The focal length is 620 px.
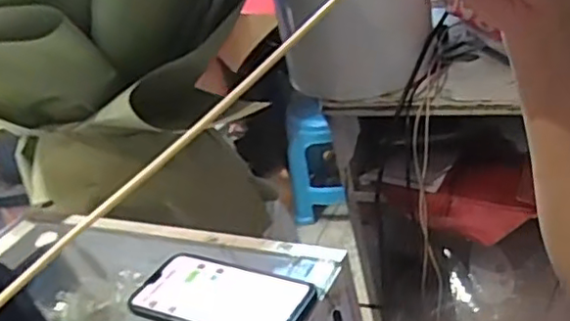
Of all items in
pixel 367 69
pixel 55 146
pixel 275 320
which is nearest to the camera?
pixel 275 320

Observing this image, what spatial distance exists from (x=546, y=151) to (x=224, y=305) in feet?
1.039

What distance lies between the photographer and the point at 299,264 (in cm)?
56.4

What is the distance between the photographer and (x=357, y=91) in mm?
1042

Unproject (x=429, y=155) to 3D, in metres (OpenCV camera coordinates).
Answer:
(0.240, -0.009, 1.010)

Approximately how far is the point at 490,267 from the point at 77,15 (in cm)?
68.3

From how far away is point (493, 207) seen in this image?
88.7 centimetres

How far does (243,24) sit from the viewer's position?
1.472m

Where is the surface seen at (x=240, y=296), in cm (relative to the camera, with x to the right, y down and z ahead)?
(-3.6, 11.6, 53.2)

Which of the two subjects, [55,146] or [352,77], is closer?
[55,146]

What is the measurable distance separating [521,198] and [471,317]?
22.8cm

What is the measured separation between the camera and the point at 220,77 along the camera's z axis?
1.624 metres

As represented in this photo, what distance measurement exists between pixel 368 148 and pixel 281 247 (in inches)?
18.61

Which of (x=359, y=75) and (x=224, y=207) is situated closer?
(x=224, y=207)

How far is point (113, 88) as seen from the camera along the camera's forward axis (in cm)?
75.0

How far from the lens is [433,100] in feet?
2.828

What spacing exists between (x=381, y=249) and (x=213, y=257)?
516 millimetres

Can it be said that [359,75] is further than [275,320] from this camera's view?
Yes

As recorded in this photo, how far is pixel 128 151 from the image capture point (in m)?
0.815

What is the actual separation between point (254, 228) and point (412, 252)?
0.943 ft

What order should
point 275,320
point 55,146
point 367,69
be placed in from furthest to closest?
point 367,69 > point 55,146 > point 275,320

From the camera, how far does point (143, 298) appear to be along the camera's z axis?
558mm

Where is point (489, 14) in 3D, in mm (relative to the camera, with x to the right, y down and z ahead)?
(92, -66, 276)
